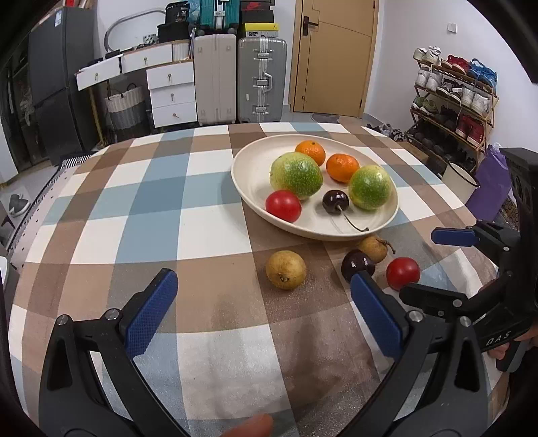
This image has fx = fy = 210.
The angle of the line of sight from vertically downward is 45 deg.
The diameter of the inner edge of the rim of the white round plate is 19 centimetres.
